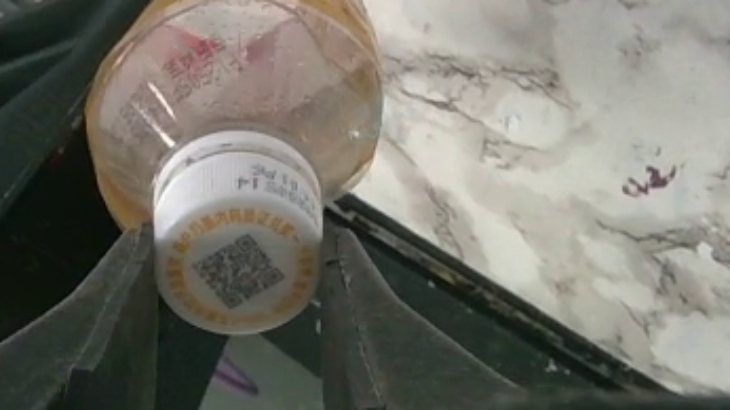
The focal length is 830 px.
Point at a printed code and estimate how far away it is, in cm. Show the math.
Position in the image: (239, 271)
Edges: (210, 288), (266, 255)
Size in pixels = √((266 - 210)² + (288 - 255)²) = 65 px
Physical size ≈ 1.1 cm
Depth = focal length × physical size / size in pixels = 830 × 1.1 / 65 = 14.0 cm
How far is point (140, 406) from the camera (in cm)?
10.0
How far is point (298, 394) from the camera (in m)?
0.571
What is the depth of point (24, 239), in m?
0.213
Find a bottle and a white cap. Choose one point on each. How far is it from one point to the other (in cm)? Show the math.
Bottle: pixel (235, 106), depth ≈ 16.3 cm
White cap: pixel (235, 195), depth ≈ 13.1 cm
Offset across the image ≈ 1.5 cm
Depth offset = 16.3 - 13.1 = 3.2 cm
Straight-line distance = √(offset across the image² + depth offset²) = √(1.5² + 3.2²) = 3.5 cm
